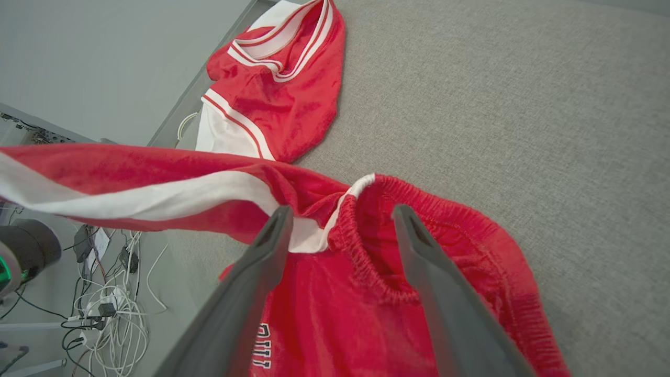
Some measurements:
I'm wondering how far the spot at pixel column 273, row 43 is from the spot at pixel column 514, row 200. [m]
0.280 meters
Work out which of the spot at pixel column 273, row 43 and the spot at pixel column 518, row 134 is closer to the camera.
The spot at pixel column 518, row 134
Range to the spot at pixel column 400, row 36, in m?
0.227 meters
Pick the farther one: the spot at pixel column 164, row 110 or the spot at pixel column 542, row 243.
The spot at pixel column 164, row 110
So how far away from us is the spot at pixel column 166, row 340 in this picture, in m?
0.772 meters
